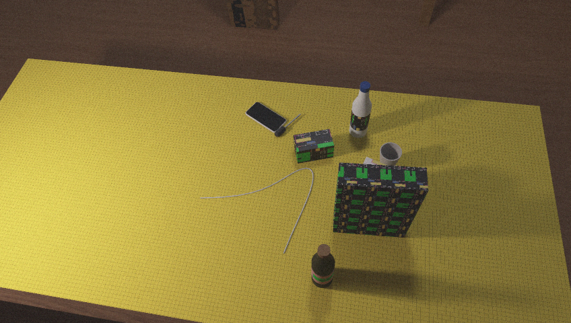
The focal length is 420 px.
Prompt: What distance is the bottle at x=361, y=112 from the camera at (feet)? Just the number.
Response: 4.2

Prompt: Looking at this photo, what's the depth of the point at x=307, y=198 (feet)? Just the number.
Response: 4.3

Prompt: Estimate the camera's range to the point at x=203, y=298. Answer in feet. Just the number.
Response: 3.8

Prompt: whether the point at x=355, y=223 is farther from the viewer than the point at x=464, y=30
True or false?
Response: false

Prompt: Could you estimate how far the cup at x=390, y=153 is from the camera (feet)? Just the number.
Response: 4.4

Prompt: Estimate depth: the phone at x=266, y=117. Answer in feet. Just the number.
Response: 4.8

Prompt: What's the camera depth reading for the point at x=404, y=155 (feet)? Just the number.
Response: 4.5

Prompt: Distance of the point at x=365, y=124 from camera < 2.1 ft? True or false?
Response: false

